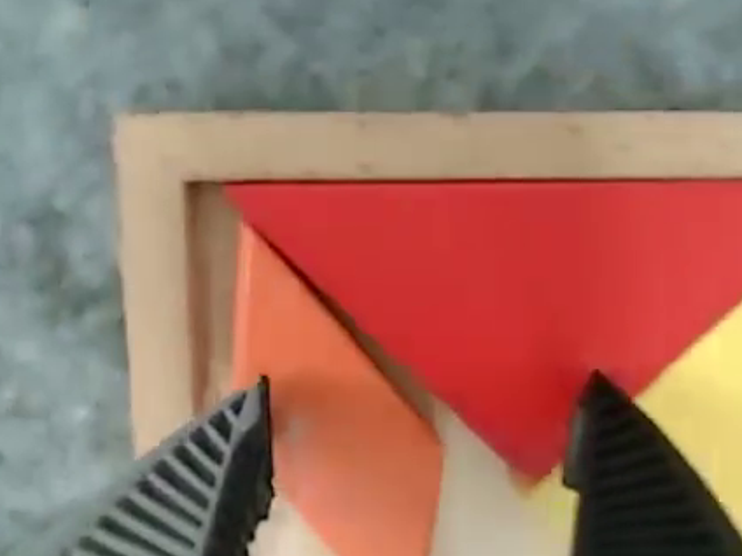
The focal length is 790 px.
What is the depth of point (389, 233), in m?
0.12
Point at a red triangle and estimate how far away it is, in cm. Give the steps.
Location: (508, 287)
Opposite edges: (543, 180), (543, 472)
Size in pixels = 472 - 180 = 292 px
Real size ≈ 4.8 cm
Distance = focal length * real size / size in pixels = 790 * 4.8 / 292 = 13.0 cm
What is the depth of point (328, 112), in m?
0.12
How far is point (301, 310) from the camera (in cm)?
12.2
